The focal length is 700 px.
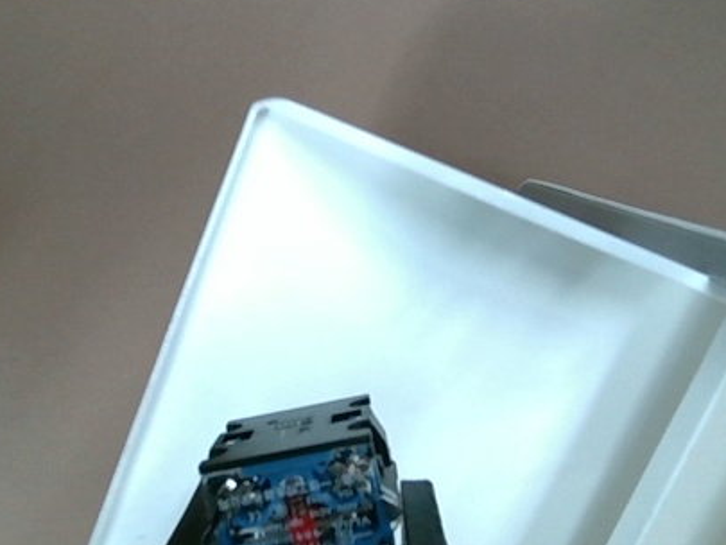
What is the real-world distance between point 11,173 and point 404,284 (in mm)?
236

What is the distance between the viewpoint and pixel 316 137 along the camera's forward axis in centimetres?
22.7

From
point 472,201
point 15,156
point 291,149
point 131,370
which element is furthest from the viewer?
point 131,370

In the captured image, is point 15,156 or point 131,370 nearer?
point 15,156

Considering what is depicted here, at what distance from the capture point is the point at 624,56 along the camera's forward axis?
14.78 inches

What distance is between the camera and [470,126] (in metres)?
0.38

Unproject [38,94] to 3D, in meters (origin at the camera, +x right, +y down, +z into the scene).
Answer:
(-0.170, -0.094, 0.360)

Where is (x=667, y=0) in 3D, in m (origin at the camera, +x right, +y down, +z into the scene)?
(0.164, -0.147, 0.370)

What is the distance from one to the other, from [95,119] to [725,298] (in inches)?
12.19

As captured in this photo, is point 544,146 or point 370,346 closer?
point 370,346

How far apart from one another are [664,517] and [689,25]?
0.26 m

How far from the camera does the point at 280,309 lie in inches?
9.82

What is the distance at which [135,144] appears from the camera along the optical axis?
0.37 metres

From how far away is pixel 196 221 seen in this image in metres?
0.38

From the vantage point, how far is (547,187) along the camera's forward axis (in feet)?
1.22

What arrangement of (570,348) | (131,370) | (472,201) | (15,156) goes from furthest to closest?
1. (131,370)
2. (15,156)
3. (570,348)
4. (472,201)

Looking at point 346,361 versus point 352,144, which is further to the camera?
point 346,361

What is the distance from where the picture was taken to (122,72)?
0.36m

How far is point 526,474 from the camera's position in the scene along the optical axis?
0.29 meters

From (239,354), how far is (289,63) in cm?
18.2

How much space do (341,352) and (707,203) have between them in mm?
256

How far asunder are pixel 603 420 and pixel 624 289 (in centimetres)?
5.7

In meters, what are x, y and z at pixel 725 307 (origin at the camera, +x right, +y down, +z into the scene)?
(0.135, 0.013, 0.257)
